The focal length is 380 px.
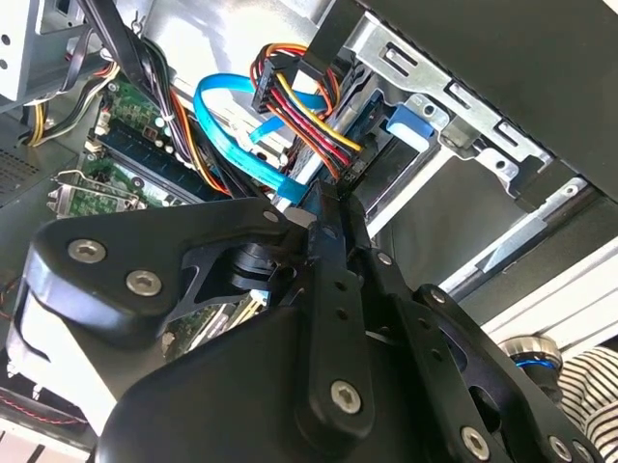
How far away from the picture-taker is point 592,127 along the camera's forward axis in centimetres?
11.9

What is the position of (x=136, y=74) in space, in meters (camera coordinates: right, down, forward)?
(-0.097, -0.087, 0.215)

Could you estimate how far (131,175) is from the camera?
1.119 feet

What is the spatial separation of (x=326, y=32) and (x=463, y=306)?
125 millimetres

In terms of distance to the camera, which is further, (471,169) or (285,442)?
(471,169)

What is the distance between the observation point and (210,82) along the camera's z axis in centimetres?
17.1

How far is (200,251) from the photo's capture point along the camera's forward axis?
9.4cm

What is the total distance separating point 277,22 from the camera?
27.1 centimetres

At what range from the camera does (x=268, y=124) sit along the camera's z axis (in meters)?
0.24

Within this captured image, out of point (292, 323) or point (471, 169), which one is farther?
point (471, 169)

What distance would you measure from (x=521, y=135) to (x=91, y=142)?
30.9 centimetres

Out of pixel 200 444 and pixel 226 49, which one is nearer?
pixel 200 444

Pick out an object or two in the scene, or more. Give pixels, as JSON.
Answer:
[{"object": "blue flat data cable", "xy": [213, 131]}]

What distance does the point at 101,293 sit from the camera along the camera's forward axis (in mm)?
68

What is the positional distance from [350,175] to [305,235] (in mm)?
47

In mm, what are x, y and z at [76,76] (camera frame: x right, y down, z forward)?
(-140, -92, 229)

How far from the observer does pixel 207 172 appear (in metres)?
0.28

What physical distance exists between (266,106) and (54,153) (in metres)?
0.27
